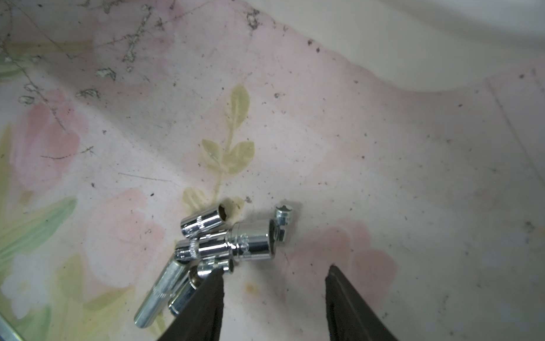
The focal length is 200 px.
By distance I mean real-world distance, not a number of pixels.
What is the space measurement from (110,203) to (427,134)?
0.667 feet

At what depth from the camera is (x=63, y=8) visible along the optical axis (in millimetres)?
148

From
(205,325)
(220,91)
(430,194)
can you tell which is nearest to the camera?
(205,325)

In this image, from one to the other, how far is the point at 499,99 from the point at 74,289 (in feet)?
0.94

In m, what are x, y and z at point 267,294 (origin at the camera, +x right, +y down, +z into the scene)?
(-0.003, 0.069, 0.119)

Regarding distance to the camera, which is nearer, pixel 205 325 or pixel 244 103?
pixel 205 325

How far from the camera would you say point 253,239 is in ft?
0.34

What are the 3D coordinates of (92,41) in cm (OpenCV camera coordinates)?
(-13.2, -8.9, 14.3)

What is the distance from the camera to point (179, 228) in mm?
129

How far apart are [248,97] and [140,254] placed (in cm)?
12.1

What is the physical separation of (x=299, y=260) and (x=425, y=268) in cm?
6.6

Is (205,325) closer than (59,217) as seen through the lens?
Yes

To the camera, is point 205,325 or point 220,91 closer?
point 205,325

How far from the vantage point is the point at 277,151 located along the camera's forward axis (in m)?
0.12

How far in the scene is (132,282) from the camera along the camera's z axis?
134mm

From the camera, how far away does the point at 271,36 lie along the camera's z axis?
0.401 feet

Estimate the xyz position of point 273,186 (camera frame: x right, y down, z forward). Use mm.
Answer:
(1, 9, 120)

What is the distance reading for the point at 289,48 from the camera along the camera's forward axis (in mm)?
120

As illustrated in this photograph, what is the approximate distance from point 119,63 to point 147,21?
0.03 metres

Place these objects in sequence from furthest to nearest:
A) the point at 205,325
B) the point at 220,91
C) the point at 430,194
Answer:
the point at 220,91 → the point at 430,194 → the point at 205,325

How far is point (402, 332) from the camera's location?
0.353 feet

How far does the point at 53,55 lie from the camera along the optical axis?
14.8cm
